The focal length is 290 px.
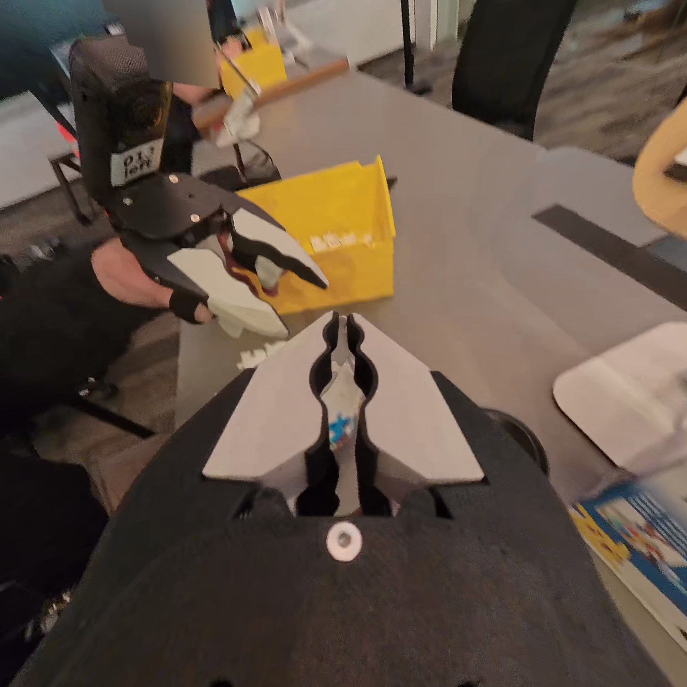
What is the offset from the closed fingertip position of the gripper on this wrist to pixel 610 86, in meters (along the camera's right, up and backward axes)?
(1.895, 1.813, -1.893)

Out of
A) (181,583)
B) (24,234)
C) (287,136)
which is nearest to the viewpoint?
(181,583)

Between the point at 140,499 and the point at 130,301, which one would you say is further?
the point at 130,301

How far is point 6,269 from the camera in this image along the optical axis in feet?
7.454

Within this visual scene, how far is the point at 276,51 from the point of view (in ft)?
4.117

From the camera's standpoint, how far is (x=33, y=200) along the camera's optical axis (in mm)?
3728

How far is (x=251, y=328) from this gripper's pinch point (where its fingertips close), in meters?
0.081

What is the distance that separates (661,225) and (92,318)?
1.496ft

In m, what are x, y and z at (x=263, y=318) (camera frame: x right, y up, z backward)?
(-0.055, 0.017, -0.199)

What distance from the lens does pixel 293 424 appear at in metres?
0.076

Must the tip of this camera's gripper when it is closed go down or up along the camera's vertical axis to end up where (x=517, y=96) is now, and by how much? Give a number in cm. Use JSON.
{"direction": "up", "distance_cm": 68.7}

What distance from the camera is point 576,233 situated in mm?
397

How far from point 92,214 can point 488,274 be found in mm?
4049

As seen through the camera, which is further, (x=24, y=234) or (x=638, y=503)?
(x=24, y=234)

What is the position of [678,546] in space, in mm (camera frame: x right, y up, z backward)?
(160, -96, -137)

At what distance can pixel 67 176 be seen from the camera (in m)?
3.426

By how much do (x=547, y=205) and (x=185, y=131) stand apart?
1668 mm

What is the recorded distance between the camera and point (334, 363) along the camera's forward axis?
0.338 m

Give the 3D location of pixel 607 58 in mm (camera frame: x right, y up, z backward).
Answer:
(2131, 2296, -2325)

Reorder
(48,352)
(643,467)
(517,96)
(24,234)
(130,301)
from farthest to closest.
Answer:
(24,234), (517,96), (48,352), (130,301), (643,467)

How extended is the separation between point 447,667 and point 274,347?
35.9 centimetres

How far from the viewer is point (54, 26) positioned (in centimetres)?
219.7

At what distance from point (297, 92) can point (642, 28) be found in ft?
11.392

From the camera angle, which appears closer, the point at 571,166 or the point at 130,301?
the point at 130,301

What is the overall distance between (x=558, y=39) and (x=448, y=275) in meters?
0.808

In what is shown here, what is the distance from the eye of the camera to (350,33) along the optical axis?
3.516 meters

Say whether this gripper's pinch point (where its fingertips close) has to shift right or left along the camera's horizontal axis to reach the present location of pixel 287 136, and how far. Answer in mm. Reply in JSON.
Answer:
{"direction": "left", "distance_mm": 185}
